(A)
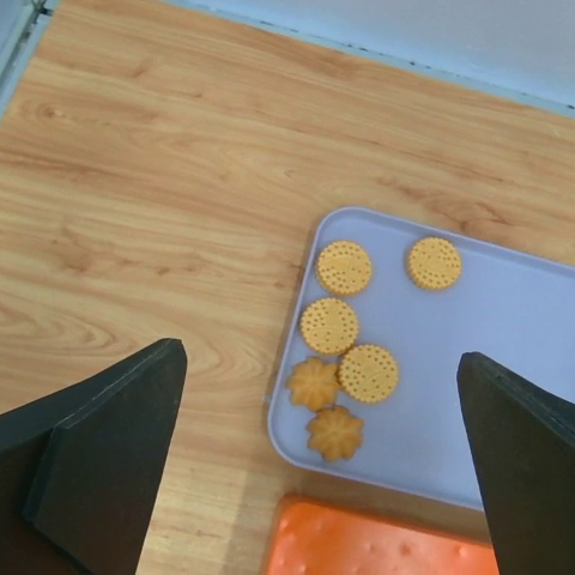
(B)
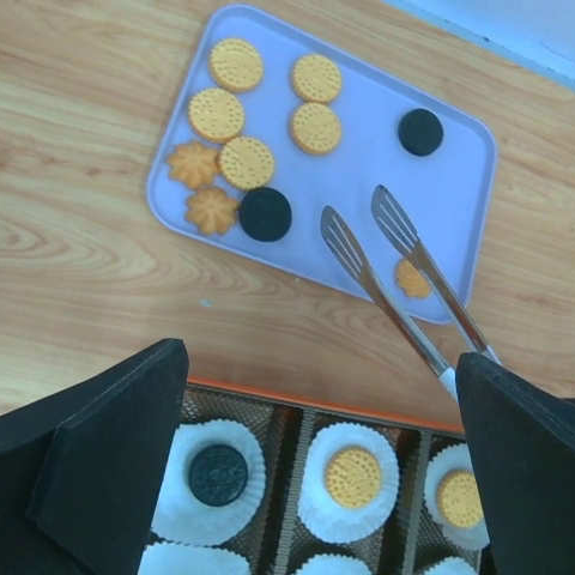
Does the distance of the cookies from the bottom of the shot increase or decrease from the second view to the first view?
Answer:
Decrease.
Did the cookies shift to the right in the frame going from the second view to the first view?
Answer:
Yes.
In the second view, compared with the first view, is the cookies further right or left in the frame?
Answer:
Left.
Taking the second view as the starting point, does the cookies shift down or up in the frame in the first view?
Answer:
Down.
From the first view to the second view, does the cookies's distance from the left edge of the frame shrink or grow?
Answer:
Shrink.
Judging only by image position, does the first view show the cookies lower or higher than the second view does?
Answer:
Lower.
